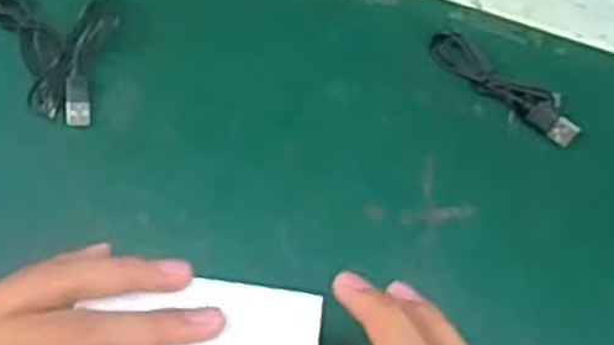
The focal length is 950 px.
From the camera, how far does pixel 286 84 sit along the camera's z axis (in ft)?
1.72

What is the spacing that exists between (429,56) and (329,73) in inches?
2.15

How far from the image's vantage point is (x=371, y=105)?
0.52m

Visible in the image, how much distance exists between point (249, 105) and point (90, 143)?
0.09m

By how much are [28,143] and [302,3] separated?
171mm

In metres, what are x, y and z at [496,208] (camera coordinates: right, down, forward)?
(0.098, 0.019, 0.513)

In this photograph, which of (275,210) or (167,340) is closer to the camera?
(167,340)

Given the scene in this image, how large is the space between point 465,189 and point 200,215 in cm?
14.0

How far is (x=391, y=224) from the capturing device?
50.7 cm

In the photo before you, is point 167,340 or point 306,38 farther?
point 306,38

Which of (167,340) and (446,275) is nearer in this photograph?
(167,340)

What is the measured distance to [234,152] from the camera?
20.14 inches

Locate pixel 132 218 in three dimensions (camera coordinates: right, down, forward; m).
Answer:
(-0.093, 0.025, 0.504)

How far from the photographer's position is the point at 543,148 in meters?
0.52

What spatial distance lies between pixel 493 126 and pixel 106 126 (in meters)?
0.21

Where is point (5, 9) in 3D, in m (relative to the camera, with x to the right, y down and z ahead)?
(-0.167, -0.091, 0.519)

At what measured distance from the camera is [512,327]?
0.50 meters

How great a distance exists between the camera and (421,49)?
0.53m

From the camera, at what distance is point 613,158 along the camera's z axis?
1.706 ft

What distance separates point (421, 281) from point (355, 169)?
0.07 meters

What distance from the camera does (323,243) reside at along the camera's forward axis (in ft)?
1.65
